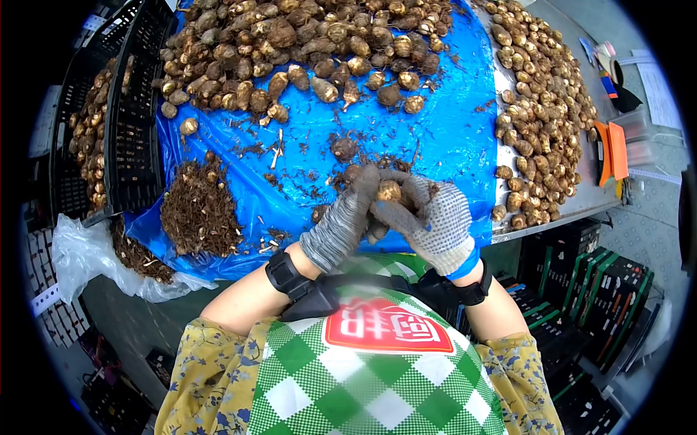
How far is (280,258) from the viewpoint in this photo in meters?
0.232

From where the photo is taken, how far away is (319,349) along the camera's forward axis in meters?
0.170

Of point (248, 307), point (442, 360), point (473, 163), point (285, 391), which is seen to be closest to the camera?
point (285, 391)

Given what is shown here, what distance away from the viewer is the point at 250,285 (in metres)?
0.234

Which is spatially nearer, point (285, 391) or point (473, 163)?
point (285, 391)

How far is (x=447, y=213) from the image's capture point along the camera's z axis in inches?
8.37

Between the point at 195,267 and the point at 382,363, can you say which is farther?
the point at 195,267

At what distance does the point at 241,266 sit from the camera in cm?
43.3

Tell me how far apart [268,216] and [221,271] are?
0.162 metres

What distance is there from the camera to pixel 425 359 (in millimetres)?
165

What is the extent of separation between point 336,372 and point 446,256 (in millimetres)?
163

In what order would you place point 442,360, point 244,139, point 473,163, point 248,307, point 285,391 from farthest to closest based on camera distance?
point 473,163, point 244,139, point 248,307, point 442,360, point 285,391

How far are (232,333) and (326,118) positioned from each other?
40.7 centimetres

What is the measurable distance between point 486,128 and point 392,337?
50.1 cm

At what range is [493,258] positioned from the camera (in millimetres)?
1445

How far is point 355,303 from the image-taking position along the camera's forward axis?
0.236 metres

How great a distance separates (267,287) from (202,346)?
111mm

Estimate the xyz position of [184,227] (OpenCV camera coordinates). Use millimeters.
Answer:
(-348, 13, 348)

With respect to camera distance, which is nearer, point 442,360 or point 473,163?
point 442,360

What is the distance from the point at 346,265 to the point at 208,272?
329mm

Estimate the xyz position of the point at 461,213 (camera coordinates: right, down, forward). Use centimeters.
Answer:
(11.6, -0.8, 22.8)

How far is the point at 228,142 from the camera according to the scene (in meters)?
0.400

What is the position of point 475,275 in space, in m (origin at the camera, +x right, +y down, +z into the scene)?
(0.142, 0.065, 0.233)
